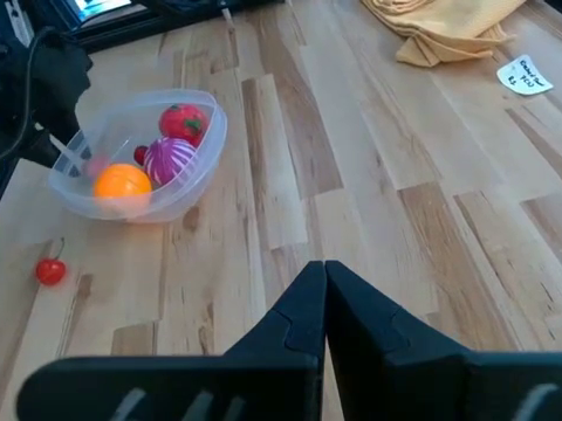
Suppose a pointer is wrongly resting on the red fruit located at x=184, y=122 instead of the small cherry located at x=52, y=268. To fix it, should it slide left or right in the picture? left
If this photo were flipped vertically, top to bottom, would the small cherry located at x=52, y=268 be on the right or left side of the red fruit located at x=184, y=122? left
To drag a selection box from the center of the red fruit located at x=184, y=122 to the center of the small cherry located at x=52, y=268 in top-origin pixel coordinates, would the y displacement be positive or negative? positive
